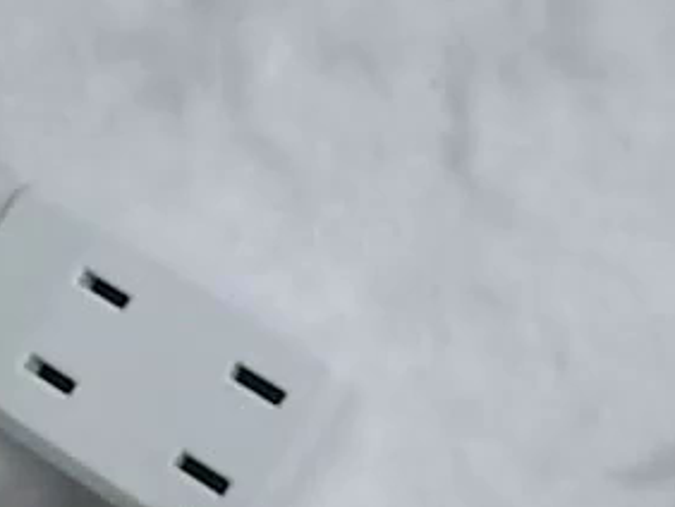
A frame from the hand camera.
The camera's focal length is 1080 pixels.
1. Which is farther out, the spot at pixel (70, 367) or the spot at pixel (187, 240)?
the spot at pixel (187, 240)
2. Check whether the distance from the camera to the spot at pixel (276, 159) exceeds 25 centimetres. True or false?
false
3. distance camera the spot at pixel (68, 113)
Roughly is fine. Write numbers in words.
fifteen centimetres
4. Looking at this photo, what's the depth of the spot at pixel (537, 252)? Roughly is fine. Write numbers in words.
fifteen centimetres
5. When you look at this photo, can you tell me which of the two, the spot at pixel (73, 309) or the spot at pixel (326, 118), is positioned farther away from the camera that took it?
the spot at pixel (326, 118)
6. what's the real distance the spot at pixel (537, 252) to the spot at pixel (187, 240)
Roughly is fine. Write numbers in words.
five centimetres
